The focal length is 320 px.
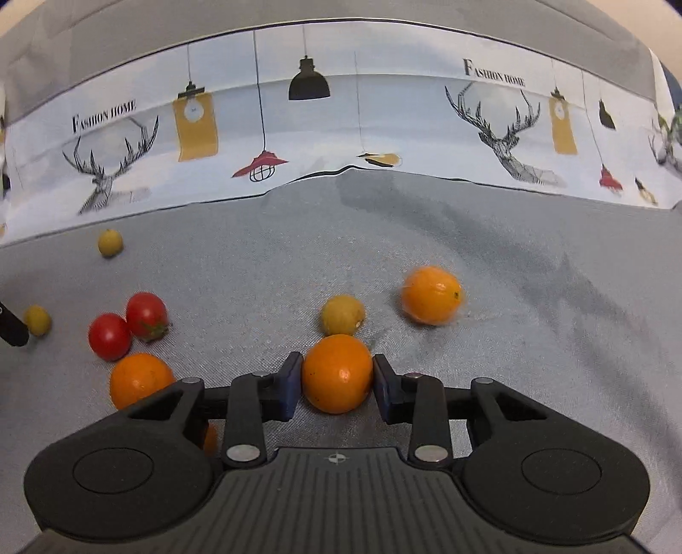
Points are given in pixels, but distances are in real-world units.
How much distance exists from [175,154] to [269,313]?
34.2 cm

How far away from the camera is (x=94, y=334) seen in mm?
155

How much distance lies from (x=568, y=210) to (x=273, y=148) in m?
0.394

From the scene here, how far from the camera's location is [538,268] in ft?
0.727

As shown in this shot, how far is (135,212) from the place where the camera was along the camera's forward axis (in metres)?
0.304

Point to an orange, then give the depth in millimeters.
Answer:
(337, 374), 120 millimeters

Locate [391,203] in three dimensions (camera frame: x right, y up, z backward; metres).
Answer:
(0.049, 0.076, -0.284)

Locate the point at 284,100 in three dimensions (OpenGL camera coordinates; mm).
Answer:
(-73, 253, -376)

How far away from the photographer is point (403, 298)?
0.192 metres

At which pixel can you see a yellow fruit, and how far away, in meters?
(343, 315), 0.181 meters

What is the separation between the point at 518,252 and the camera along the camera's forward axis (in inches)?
9.31

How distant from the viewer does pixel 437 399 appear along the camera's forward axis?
81 millimetres

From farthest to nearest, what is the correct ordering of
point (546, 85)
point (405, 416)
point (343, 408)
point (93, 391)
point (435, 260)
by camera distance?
1. point (546, 85)
2. point (435, 260)
3. point (93, 391)
4. point (343, 408)
5. point (405, 416)

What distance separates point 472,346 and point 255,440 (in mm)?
147

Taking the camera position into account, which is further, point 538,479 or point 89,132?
point 89,132

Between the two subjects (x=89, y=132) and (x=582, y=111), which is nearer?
(x=89, y=132)

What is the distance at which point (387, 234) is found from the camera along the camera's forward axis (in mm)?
257

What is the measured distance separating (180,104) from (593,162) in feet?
2.298

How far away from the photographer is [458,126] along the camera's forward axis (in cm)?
40.8
